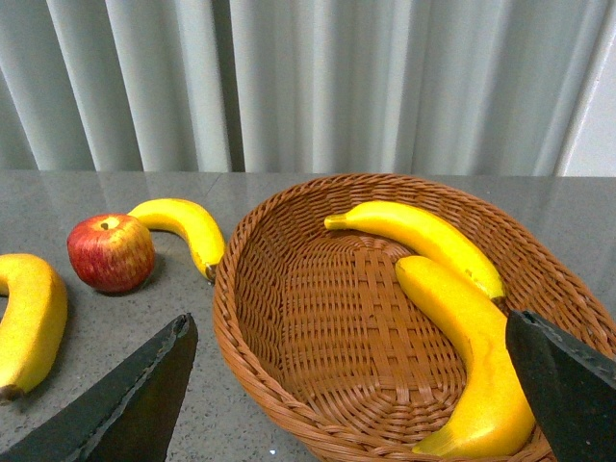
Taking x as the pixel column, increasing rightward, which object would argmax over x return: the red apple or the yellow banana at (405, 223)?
the yellow banana
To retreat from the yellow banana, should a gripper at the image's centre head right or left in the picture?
left
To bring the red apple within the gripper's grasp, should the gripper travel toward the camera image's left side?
yes
